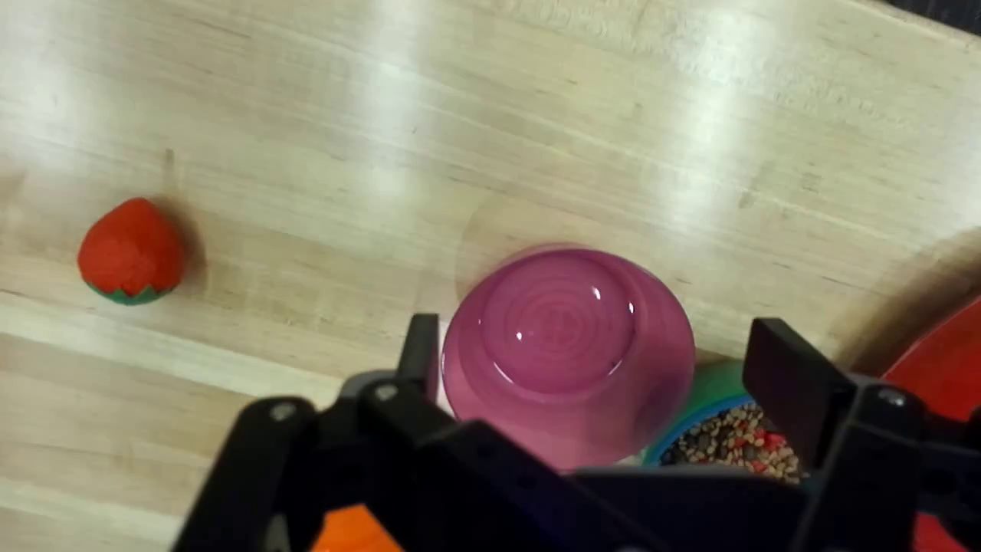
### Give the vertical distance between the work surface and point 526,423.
2.0 centimetres

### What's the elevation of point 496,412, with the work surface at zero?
2.3 centimetres

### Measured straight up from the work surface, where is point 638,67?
0.0 centimetres

